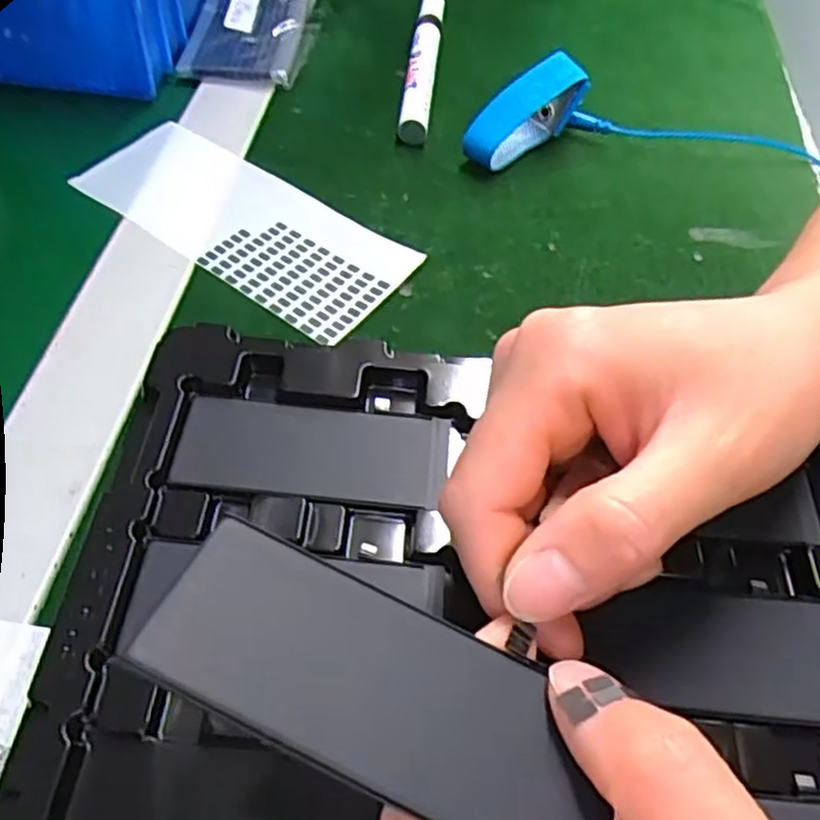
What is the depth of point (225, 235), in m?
0.327
